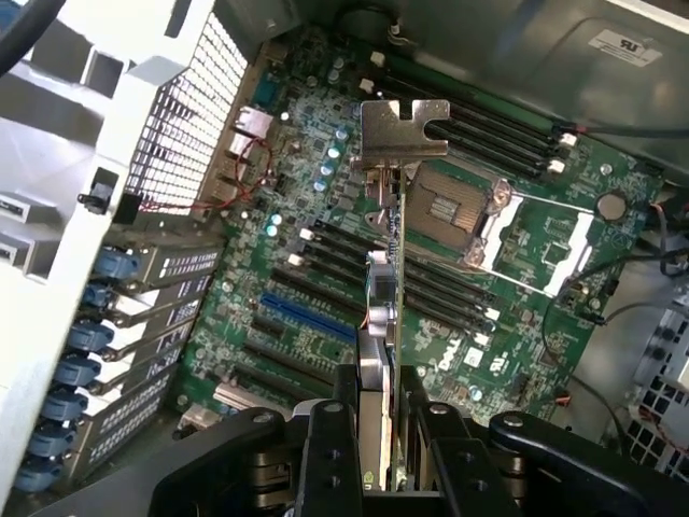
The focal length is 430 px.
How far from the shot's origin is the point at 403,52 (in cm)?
30.7

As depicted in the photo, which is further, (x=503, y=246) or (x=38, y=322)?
(x=503, y=246)

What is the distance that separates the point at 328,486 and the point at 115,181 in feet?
0.516

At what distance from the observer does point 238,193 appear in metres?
0.317

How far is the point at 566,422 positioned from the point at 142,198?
0.347 m

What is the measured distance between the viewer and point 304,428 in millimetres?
108

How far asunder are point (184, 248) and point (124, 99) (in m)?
0.101

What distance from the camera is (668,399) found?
0.988 ft

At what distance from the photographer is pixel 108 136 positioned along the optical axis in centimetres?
17.6

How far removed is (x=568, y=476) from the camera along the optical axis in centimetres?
8.8

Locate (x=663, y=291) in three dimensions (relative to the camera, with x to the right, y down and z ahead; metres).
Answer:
(0.249, 0.022, 0.325)

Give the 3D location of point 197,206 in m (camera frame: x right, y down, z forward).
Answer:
(-0.100, -0.039, 0.290)

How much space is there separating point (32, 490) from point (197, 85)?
0.753 ft

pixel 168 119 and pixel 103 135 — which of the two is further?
pixel 168 119

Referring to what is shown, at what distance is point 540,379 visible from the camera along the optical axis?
322mm

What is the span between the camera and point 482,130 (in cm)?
31.2

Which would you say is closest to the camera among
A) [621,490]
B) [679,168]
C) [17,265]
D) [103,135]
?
[621,490]
